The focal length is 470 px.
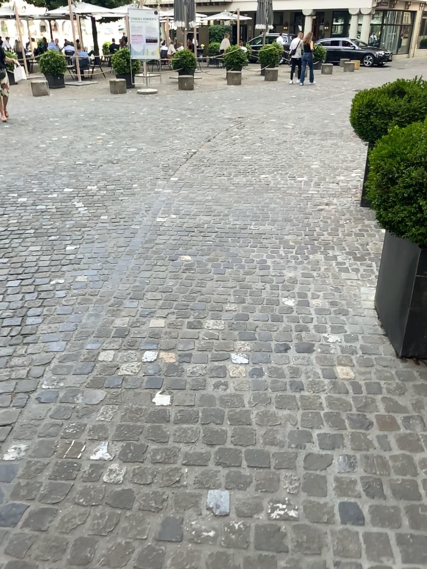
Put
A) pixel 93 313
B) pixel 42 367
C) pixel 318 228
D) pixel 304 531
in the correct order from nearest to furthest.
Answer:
pixel 304 531 → pixel 42 367 → pixel 93 313 → pixel 318 228

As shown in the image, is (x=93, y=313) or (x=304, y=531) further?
(x=93, y=313)

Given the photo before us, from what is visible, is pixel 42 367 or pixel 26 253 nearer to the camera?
pixel 42 367

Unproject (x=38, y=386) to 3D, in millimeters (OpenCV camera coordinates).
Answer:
(-827, 514, 2238)

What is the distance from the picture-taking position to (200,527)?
1543mm

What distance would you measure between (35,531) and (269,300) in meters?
1.85

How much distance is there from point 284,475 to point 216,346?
35.7 inches

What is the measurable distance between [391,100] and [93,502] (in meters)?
4.08

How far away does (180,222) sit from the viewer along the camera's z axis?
4355 millimetres

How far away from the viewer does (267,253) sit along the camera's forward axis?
3682 mm

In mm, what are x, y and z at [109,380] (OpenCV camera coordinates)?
(-498, 490, 2273)

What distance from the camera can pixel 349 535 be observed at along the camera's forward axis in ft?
4.95

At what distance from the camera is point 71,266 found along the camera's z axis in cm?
352

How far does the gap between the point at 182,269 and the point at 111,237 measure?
0.92 metres

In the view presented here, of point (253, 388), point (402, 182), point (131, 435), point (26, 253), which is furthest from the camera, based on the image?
point (26, 253)

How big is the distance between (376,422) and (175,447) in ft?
2.73

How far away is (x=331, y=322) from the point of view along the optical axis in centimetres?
272

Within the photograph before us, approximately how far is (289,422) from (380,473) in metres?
0.40

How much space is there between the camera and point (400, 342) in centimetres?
241

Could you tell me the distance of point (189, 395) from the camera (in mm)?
2160

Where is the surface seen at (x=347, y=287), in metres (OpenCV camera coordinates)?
(0.89, 0.06, 3.12)

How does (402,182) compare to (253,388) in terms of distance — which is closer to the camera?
(402,182)

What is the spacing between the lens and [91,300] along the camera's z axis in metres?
3.03
